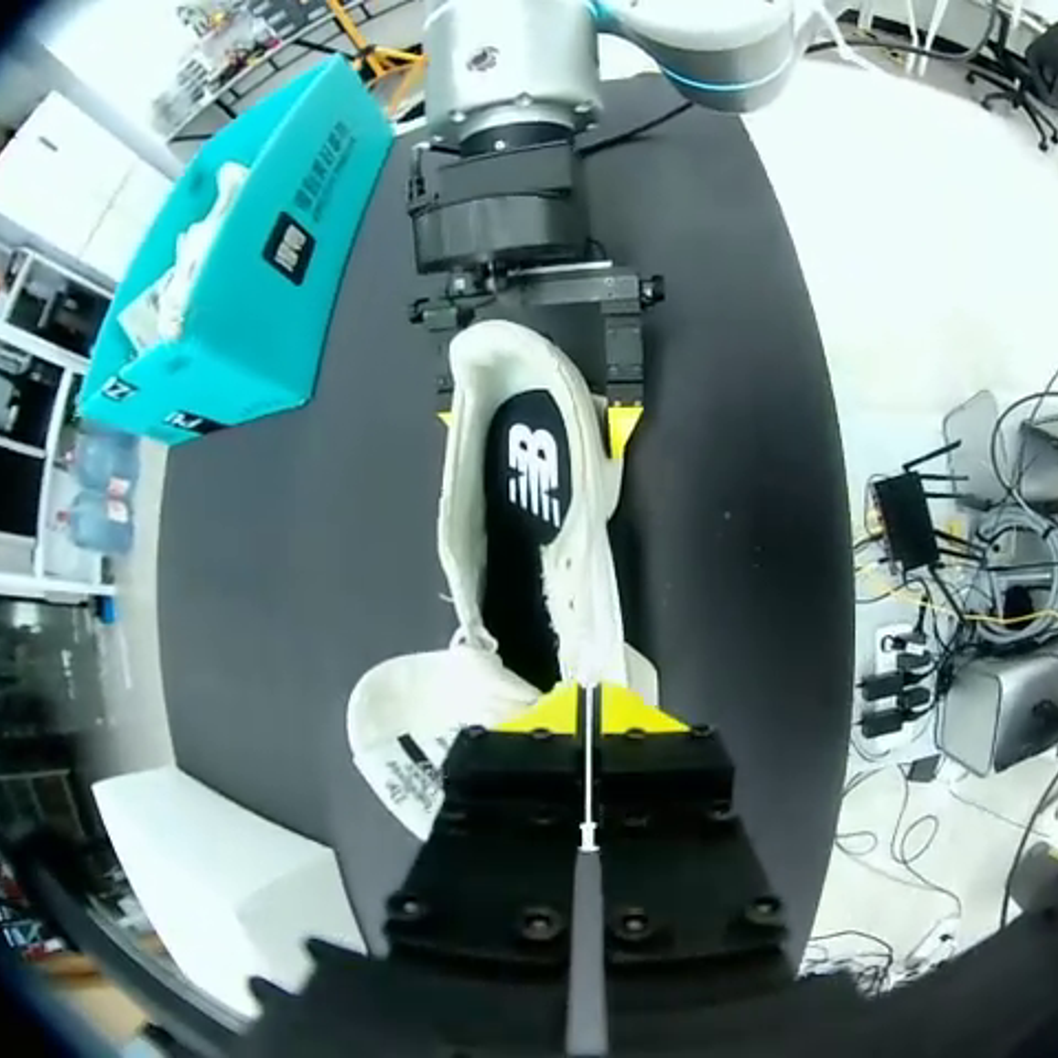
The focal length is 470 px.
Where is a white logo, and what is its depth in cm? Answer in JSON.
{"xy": [532, 446], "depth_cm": 25.4}
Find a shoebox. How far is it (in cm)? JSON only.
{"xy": [243, 362], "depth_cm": 26.8}
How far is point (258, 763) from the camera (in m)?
0.320
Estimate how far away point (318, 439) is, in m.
0.345
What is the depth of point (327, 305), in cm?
35.7
